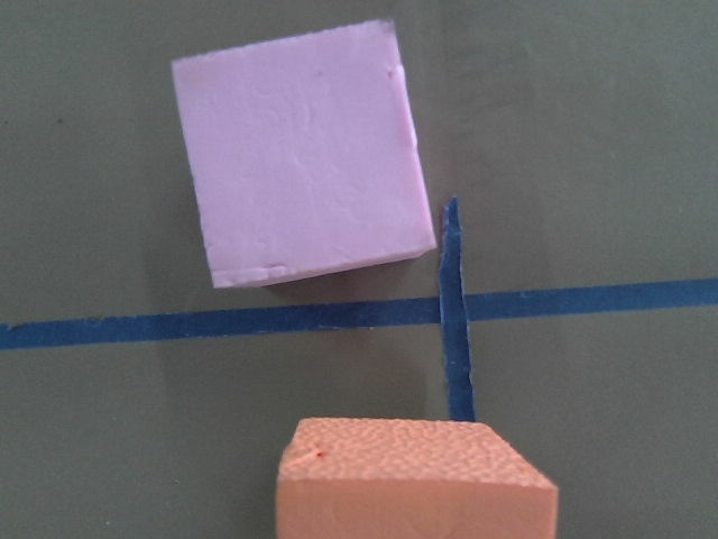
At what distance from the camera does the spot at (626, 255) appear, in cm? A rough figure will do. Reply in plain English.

Somewhere near 19cm.

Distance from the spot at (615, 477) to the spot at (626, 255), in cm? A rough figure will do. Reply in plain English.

~8cm

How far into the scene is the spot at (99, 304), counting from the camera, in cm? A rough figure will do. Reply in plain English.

Depth: 20cm.

